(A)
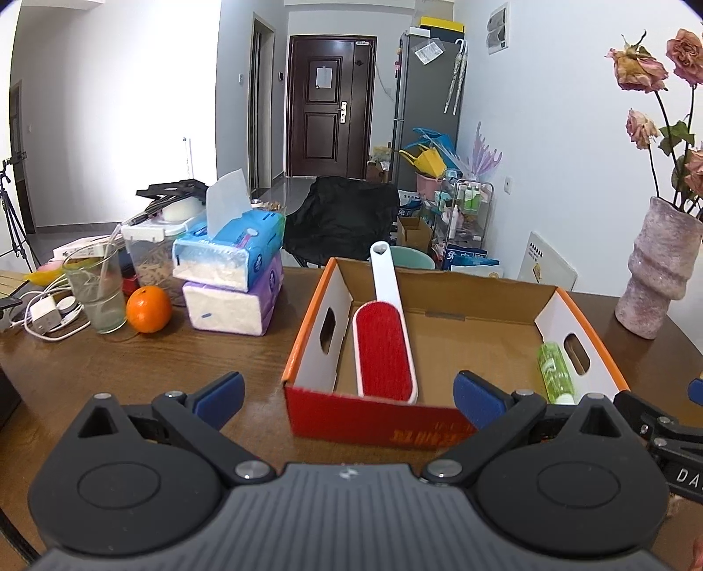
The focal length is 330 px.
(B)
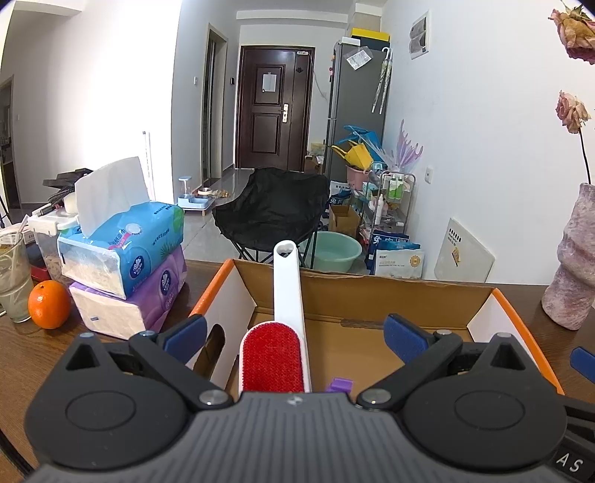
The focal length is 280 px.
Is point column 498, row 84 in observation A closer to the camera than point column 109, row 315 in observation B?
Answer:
No.
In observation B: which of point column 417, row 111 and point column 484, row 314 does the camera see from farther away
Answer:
Point column 417, row 111.
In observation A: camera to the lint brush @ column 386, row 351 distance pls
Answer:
0.312 metres.
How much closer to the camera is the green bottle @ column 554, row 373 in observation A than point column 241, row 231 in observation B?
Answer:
1.068 metres.
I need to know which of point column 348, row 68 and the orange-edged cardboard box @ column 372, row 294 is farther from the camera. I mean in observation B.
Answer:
Point column 348, row 68.
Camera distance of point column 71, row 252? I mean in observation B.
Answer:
0.213 metres.
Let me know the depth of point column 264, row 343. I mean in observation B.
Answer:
0.212 metres.
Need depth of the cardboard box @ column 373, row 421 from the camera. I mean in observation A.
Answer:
0.242 metres.
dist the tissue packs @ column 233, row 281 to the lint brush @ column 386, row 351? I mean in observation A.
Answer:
0.183 metres.
